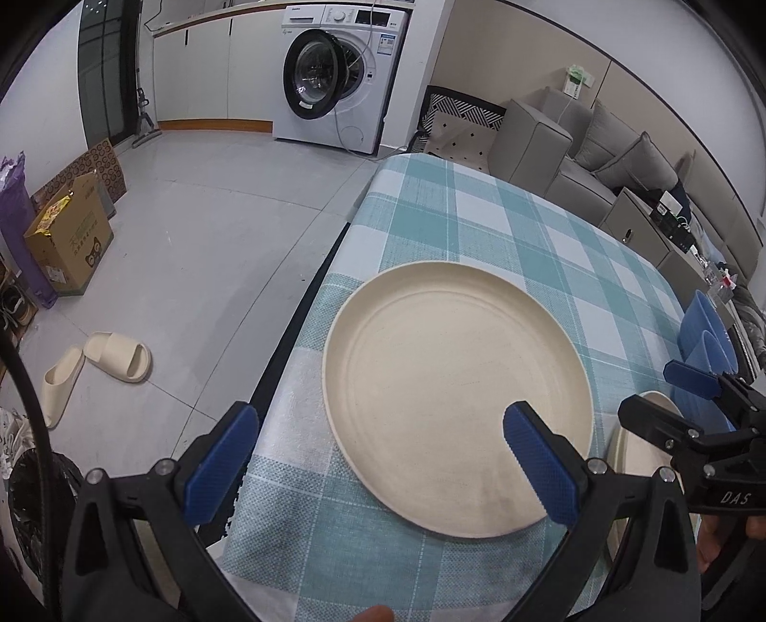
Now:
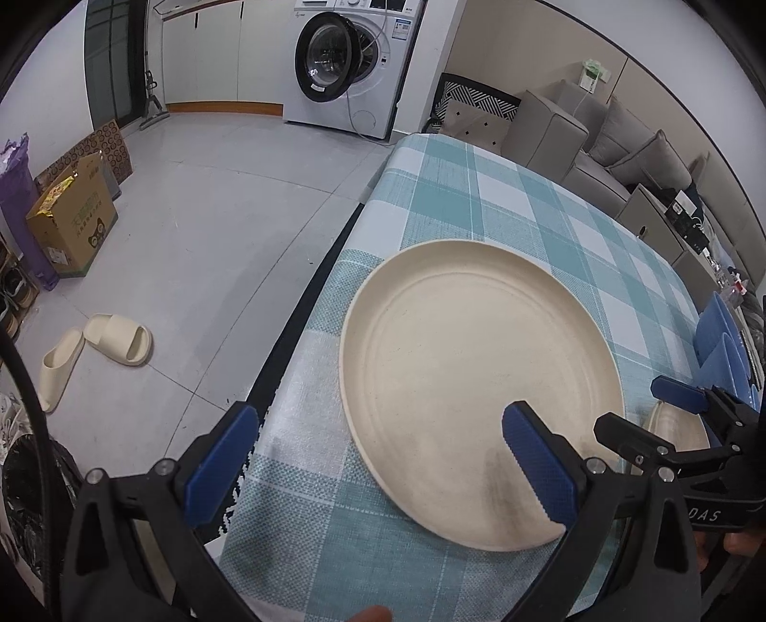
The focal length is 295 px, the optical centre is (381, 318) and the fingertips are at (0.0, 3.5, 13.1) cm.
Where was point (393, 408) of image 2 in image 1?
[372, 413]
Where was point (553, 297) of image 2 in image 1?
[524, 309]
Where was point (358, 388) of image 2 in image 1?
[340, 396]
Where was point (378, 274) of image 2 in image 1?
[357, 296]
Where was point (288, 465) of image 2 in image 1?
[282, 463]
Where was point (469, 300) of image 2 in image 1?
[442, 315]
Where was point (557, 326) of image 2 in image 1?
[528, 336]
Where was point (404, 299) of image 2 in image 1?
[381, 317]
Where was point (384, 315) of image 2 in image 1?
[363, 331]
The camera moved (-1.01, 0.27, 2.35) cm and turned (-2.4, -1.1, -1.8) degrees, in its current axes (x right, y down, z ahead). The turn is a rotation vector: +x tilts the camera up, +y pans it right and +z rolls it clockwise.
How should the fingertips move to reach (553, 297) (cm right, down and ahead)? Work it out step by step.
Match in image 1: (524, 309)
Lens distortion: too large to triangulate
Depth ≈ 20.2 cm
Right of the camera ≈ 13.5 cm
Down from the camera ≈ -1.6 cm
Offset = (right, down, depth) - fingertips = (13.5, -1.6, 20.2) - (0.0, 3.5, 13.1) = (13.5, -5.1, 7.1) cm
Would closing now pinch that exact spot? no
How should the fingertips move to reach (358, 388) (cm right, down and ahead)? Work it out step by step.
Match in image 1: (340, 396)
Lens distortion: too large to triangulate
Depth ≈ 14.3 cm
Right of the camera = (x - centre x) × depth / focal length = (358 - 381) × 14.3 / 295 = -1.1 cm
Down from the camera = (y - centre y) × depth / focal length = (388 - 318) × 14.3 / 295 = 3.4 cm
Offset = (right, down, depth) - fingertips = (-1.1, 3.4, 14.3) - (0.0, 3.5, 13.1) = (-1.1, -0.1, 1.2) cm
Would closing now pinch that exact spot? maybe
